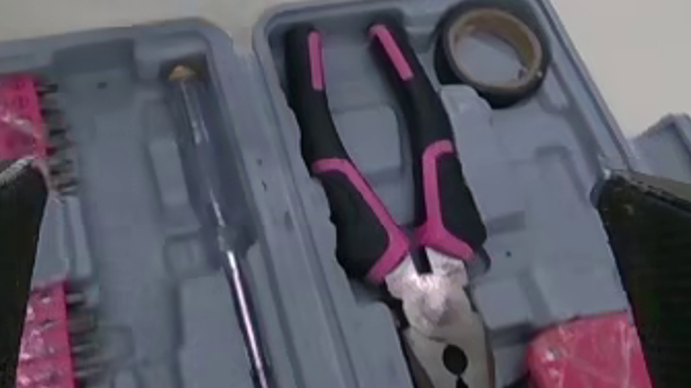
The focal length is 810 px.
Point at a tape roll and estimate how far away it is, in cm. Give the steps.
Pixel: (473, 21)
Edges: (439, 29), (541, 80)
Apparent size = √((541 - 439)² + (80 - 29)²) = 114 px
Physical size ≈ 4.1 cm
Depth = focal length × physical size / apparent size = 810 × 4.1 / 114 = 29.1 cm
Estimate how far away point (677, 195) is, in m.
0.09
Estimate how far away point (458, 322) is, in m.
0.24
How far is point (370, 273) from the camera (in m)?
0.25
